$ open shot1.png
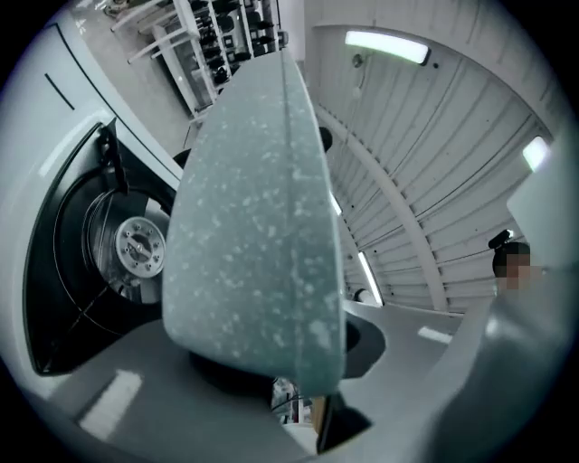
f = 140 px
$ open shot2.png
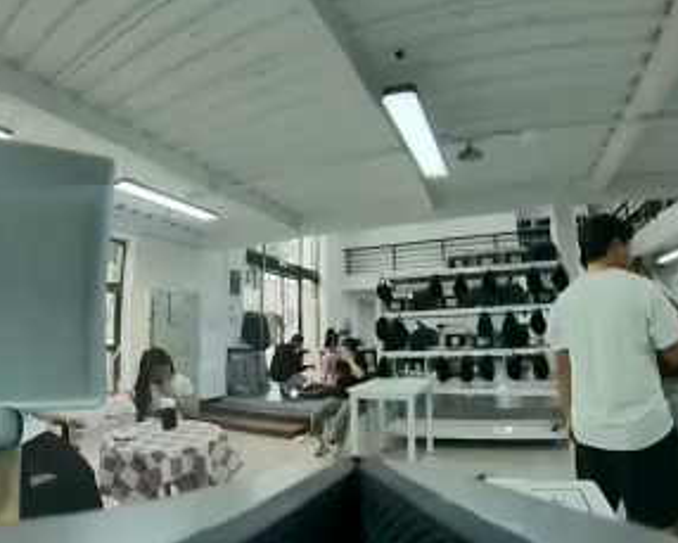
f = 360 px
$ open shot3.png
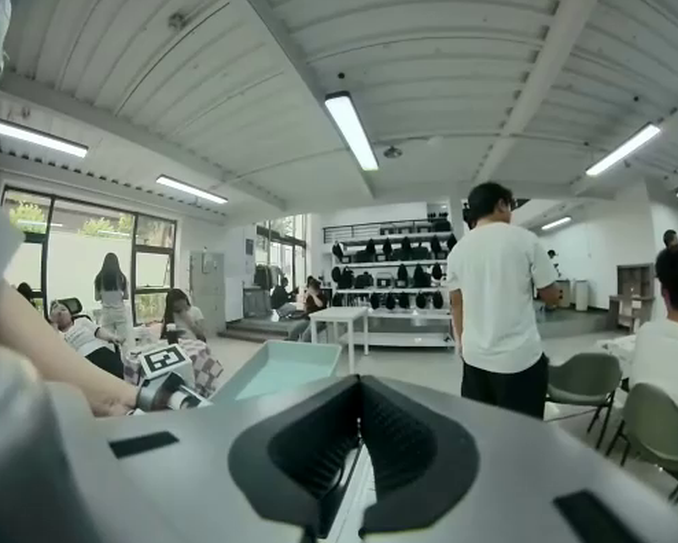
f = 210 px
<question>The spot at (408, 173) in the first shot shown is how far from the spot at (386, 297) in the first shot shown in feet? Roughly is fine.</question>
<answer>10 ft</answer>
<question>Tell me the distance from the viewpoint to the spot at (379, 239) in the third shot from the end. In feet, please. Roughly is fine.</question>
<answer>Somewhere near 9 ft.</answer>
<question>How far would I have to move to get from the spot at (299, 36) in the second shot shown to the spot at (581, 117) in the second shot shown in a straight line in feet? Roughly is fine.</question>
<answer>My estimate is 8 ft.</answer>
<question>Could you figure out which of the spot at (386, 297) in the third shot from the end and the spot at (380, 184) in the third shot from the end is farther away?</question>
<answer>The spot at (386, 297) in the third shot from the end.</answer>
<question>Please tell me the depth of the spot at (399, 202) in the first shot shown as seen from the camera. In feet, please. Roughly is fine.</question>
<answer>It's about 6 ft away.</answer>
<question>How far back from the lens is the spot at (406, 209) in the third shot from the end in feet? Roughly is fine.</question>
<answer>6 ft.</answer>
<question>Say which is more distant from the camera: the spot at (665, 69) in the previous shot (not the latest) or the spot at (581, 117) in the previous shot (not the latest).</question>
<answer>Probably the spot at (581, 117) in the previous shot (not the latest).</answer>
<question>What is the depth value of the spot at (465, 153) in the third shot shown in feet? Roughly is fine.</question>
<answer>That's 8 ft.</answer>
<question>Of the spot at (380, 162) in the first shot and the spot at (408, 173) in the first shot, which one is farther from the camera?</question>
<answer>That would be the spot at (380, 162) in the first shot.</answer>
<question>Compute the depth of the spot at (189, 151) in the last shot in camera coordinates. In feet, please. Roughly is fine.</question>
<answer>About 8 ft.</answer>
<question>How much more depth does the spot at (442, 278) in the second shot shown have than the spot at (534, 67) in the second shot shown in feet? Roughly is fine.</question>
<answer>5 ft more distance.</answer>
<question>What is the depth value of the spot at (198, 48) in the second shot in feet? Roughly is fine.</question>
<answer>The spot at (198, 48) in the second shot sits about 7 ft away.</answer>
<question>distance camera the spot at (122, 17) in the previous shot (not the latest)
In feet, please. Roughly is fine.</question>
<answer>Somewhere near 6 ft.</answer>
